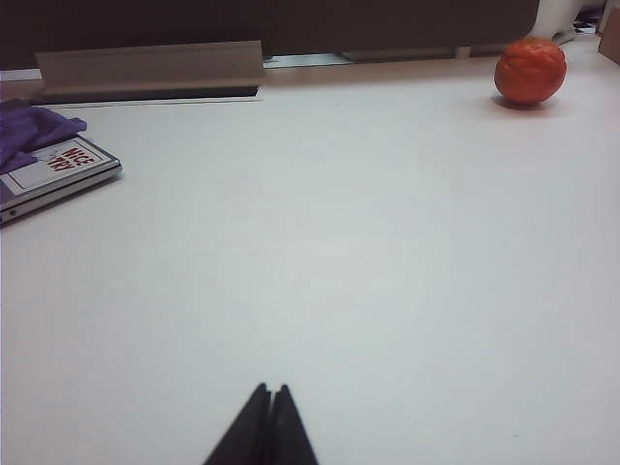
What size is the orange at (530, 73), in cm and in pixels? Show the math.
True size ≈ 7.3 cm
Opposite edges: (530, 38), (530, 103)
Size in the image = 103 − 38 = 65 px
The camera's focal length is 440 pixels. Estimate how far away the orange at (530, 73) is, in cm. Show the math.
Depth = focal length × true size ÷ size in the image = 440 × 7.3 ÷ 65 = 49.4 cm
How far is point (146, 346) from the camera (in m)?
0.272
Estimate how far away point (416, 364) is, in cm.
24.9
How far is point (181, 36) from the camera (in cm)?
72.0
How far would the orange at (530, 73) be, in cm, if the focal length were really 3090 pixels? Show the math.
Depth = focal length × true size ÷ size in the image = 3090 × 7.3 ÷ 65 = 347.0 cm
